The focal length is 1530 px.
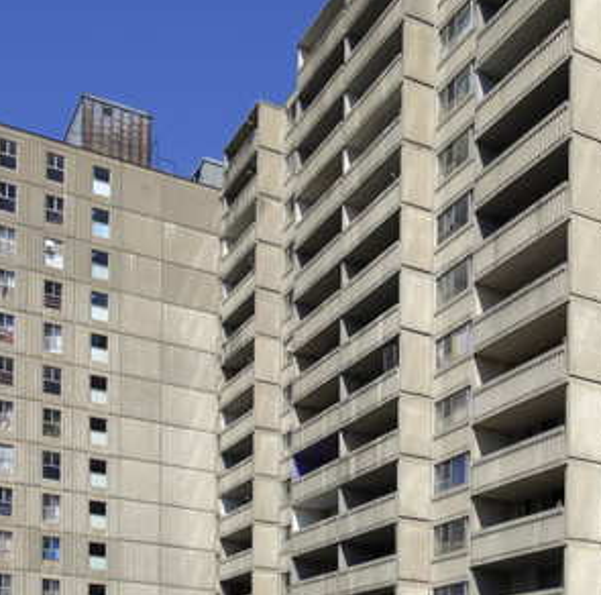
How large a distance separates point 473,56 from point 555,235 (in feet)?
40.8

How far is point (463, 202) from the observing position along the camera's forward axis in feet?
206

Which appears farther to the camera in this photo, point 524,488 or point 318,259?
point 318,259

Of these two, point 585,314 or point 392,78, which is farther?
point 392,78

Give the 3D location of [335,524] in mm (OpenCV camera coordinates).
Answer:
(1673, 10555, 73335)

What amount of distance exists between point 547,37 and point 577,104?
5.72m

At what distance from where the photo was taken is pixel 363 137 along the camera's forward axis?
75561 millimetres

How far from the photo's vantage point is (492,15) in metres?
62.6

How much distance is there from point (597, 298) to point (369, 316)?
977 inches

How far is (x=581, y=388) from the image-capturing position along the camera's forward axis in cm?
5054

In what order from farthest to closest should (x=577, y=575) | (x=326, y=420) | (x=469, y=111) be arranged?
(x=326, y=420), (x=469, y=111), (x=577, y=575)

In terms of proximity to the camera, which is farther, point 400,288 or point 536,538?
point 400,288

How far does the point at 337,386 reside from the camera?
78.3 metres

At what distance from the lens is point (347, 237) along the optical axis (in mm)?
74494

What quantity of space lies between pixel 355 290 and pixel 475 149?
13.8 meters

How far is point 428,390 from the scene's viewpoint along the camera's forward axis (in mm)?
63909

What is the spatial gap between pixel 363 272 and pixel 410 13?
491 inches

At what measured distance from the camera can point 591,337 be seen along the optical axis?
5093cm

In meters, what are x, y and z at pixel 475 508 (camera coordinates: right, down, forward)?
(6.59, 7.87, 58.31)

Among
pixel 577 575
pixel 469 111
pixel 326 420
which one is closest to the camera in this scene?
pixel 577 575

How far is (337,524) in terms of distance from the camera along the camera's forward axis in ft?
239

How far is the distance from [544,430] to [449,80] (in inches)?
679

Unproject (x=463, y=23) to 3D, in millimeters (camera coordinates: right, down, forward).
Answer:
(6977, -11739, 64936)
